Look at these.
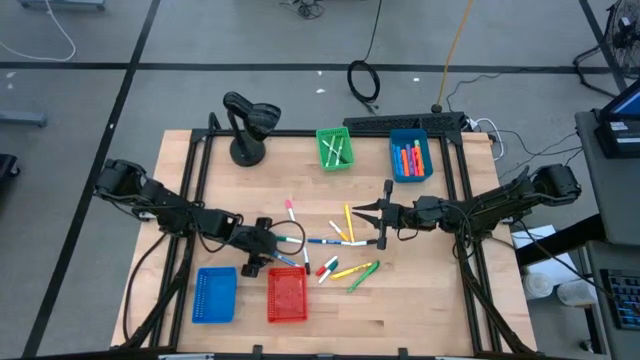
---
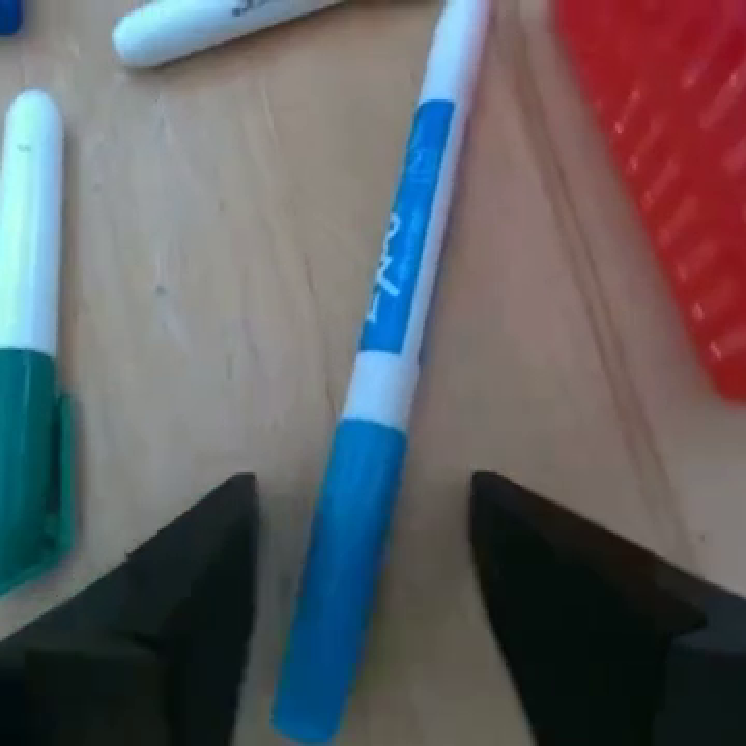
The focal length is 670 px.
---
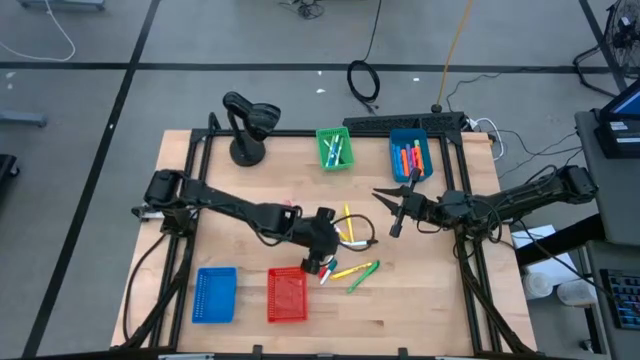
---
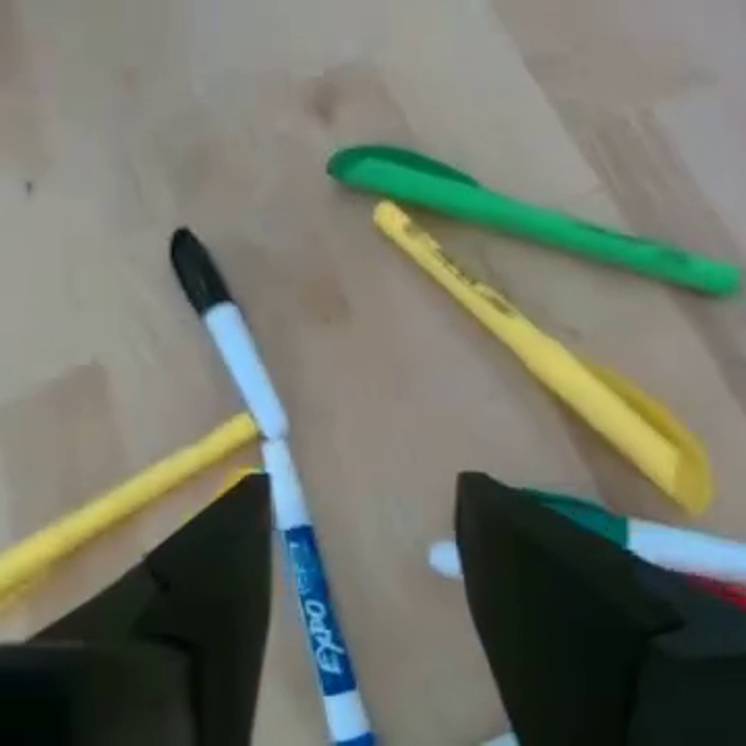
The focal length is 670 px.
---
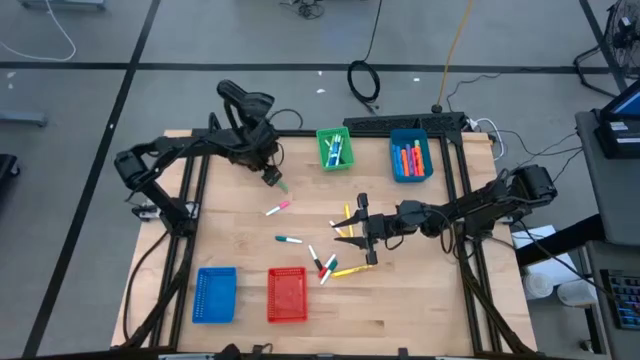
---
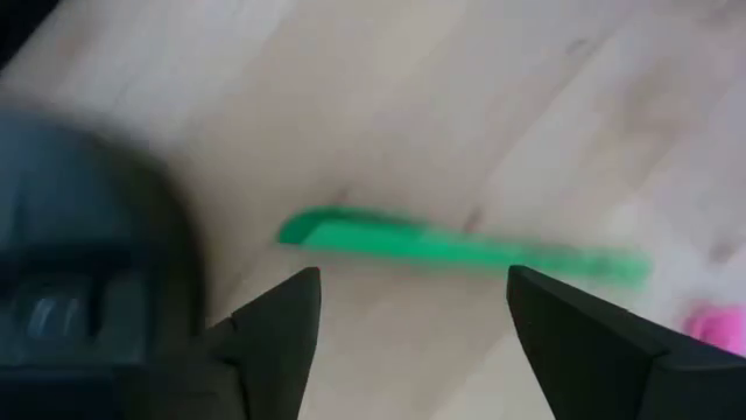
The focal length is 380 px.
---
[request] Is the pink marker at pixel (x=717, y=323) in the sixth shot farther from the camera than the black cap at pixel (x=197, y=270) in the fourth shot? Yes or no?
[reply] No
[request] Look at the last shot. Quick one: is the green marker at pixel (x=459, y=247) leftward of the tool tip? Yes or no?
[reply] No
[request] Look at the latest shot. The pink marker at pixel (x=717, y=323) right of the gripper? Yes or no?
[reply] Yes
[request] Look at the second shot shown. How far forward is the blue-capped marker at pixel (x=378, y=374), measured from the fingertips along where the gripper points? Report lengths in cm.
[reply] 0.6cm
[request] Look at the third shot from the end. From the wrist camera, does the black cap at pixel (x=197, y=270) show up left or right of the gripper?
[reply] Left
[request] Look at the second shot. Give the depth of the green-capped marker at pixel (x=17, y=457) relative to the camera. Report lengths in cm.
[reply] 10.6cm
